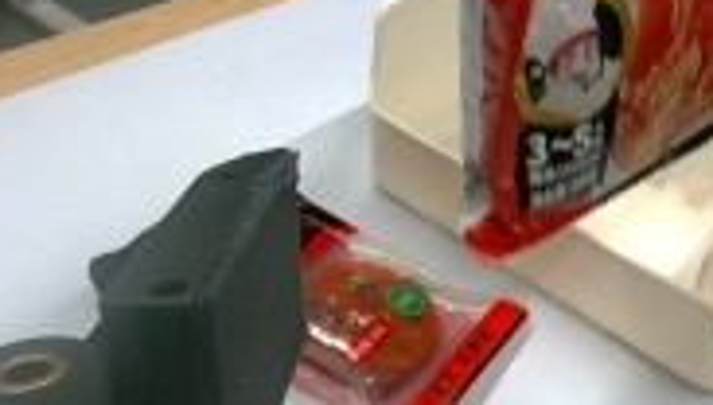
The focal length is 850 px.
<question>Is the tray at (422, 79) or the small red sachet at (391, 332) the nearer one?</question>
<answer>It looks like the small red sachet is nearer.</answer>
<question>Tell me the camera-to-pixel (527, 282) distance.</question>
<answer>The camera is 390 mm from pixel (527, 282).</answer>
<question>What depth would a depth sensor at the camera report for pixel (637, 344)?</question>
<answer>It's about 350 mm away.</answer>
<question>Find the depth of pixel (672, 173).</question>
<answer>Close to 448 mm.</answer>
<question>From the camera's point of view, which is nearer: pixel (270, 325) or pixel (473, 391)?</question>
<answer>Closer: pixel (270, 325)</answer>
